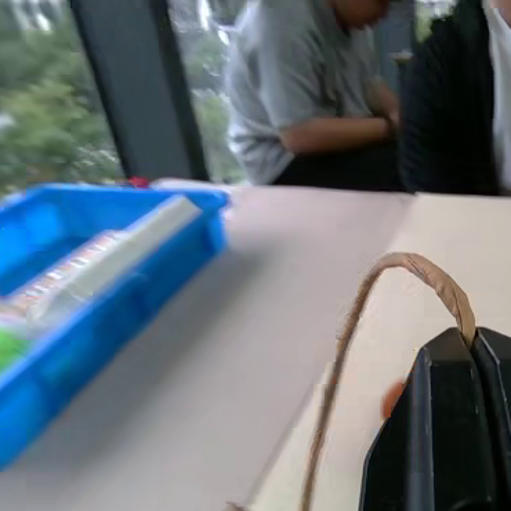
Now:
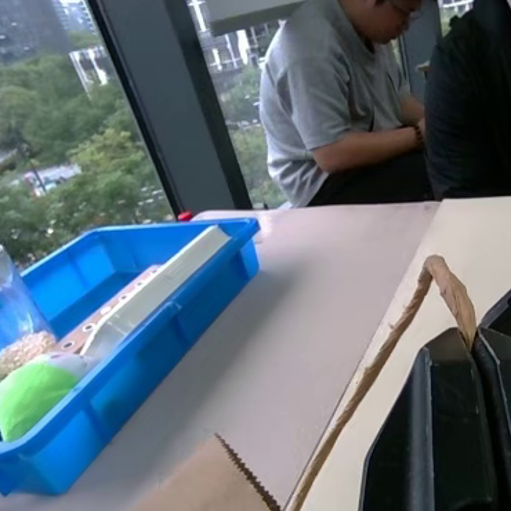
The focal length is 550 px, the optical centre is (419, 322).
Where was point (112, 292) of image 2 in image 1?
[59, 254]
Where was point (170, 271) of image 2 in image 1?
[135, 239]
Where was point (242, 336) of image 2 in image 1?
[206, 314]
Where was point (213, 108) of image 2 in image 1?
[176, 72]
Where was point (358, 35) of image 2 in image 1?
[335, 16]
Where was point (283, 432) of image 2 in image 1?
[251, 417]
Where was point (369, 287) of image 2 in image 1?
[341, 275]
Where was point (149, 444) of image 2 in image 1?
[103, 420]
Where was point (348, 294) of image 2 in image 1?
[320, 280]
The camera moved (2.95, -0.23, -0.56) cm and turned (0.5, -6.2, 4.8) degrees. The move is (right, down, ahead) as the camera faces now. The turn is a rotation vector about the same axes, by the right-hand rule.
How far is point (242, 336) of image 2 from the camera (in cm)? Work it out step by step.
Match in image 1: (206, 314)
Lens distortion: small
With the camera's turn undone = (206, 314) rotated by (-0.5, 6.2, -4.8) degrees = (272, 334)
Disparity in x = 272 - 242 = 30 px
Pixels from centre = 272 - 419 = -147 px
Depth = (focal length · move right - pixels from centre · move ahead) / disparity = (550 · 2.95 - (-147) · (-0.56)) / 30 = (1622.5 - 82.32) / 30 = 1540.18 / 30 = 51.3 cm
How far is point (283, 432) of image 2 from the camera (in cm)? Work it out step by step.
Match in image 1: (251, 417)
Lens distortion: small
With the camera's turn undone = (251, 417) rotated by (-0.5, 6.2, -4.8) degrees = (322, 430)
Disparity in x = 322 - 283 = 39 px
Pixels from centre = 322 - 419 = -97 px
Depth = (focal length · move right - pixels from centre · move ahead) / disparity = (550 · 2.95 - (-97) · (-0.56)) / 39 = (1622.5 - 54.32) / 39 = 1568.18 / 39 = 40.2 cm
